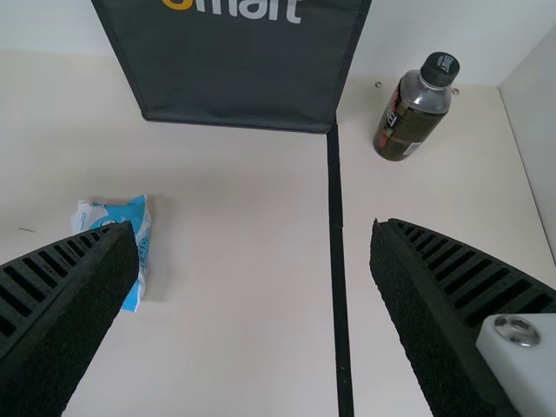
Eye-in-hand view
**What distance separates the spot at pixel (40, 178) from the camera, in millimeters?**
476 mm

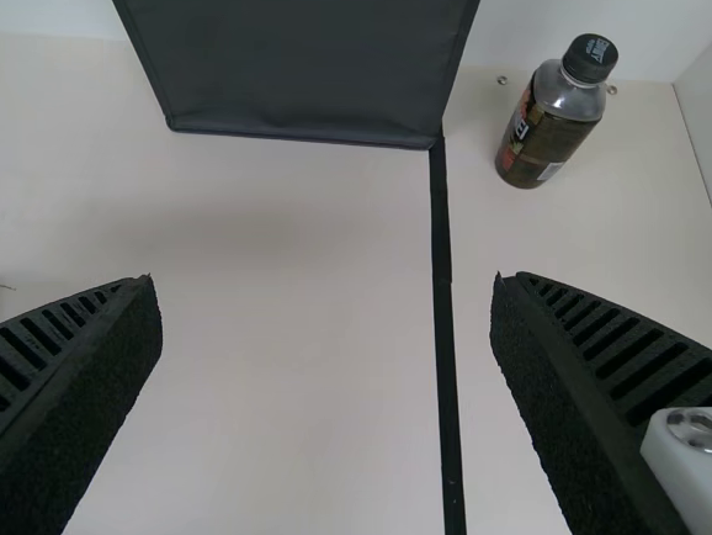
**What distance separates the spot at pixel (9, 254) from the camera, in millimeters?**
459 mm

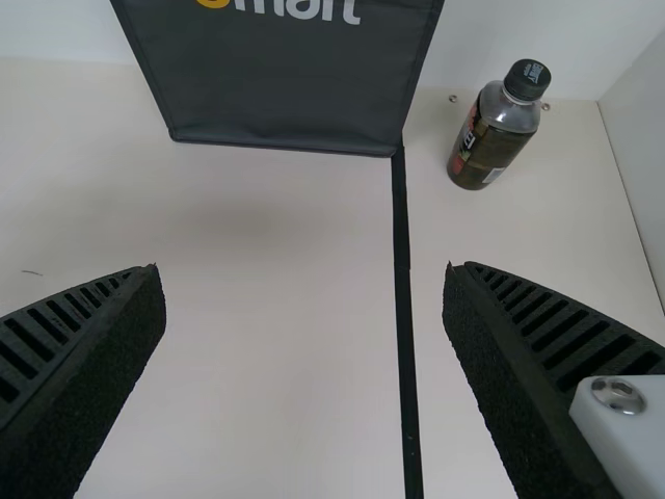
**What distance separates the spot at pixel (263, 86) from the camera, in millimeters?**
451 mm

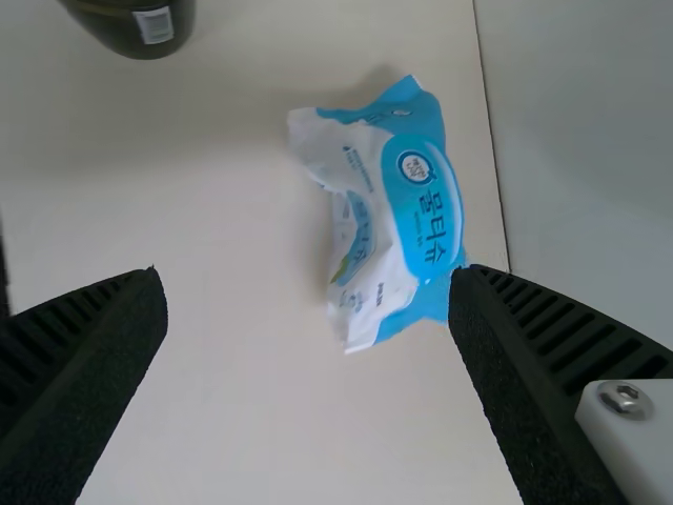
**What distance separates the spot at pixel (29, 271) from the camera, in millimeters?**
215 mm

